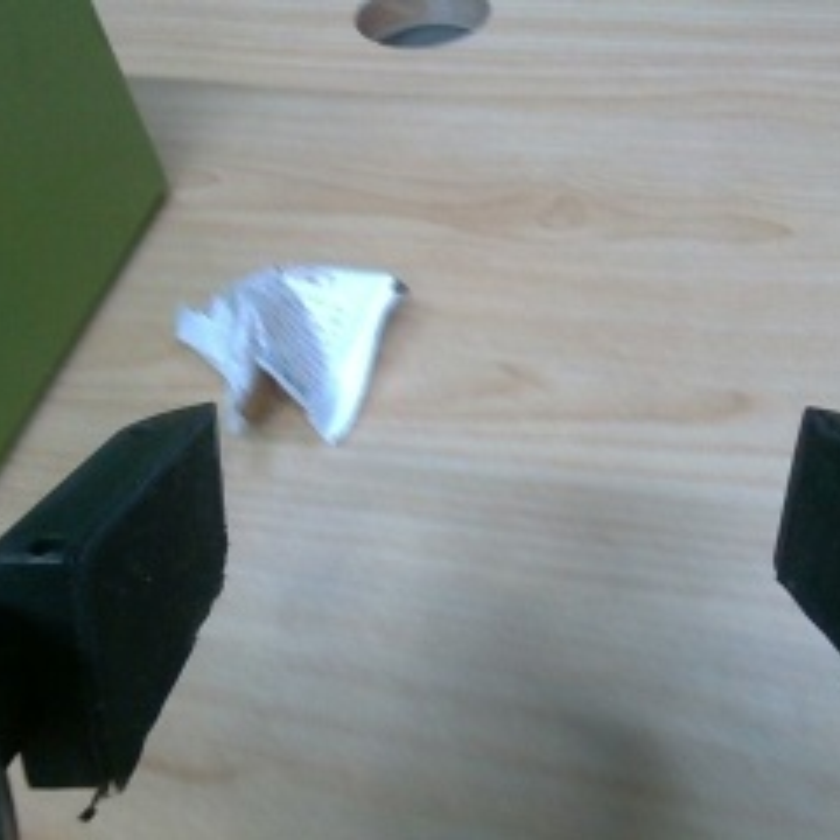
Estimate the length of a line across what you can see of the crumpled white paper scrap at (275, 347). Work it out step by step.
Actual span ≈ 4.9 cm
Opposite edges: (177, 337), (376, 359)
Apparent span = √((376 − 177)² + (359 − 337)²) = 200 px
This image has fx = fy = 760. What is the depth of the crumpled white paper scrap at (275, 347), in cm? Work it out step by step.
Depth = focal length × actual span / apparent span = 760 × 4.9 / 200 = 18.6 cm
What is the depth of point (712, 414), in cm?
16.7
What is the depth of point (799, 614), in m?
0.139
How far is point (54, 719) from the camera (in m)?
0.068
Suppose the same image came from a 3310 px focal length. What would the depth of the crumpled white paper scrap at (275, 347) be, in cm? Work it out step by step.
Depth = focal length × actual span / apparent span = 3310 × 4.9 / 200 = 81.1 cm
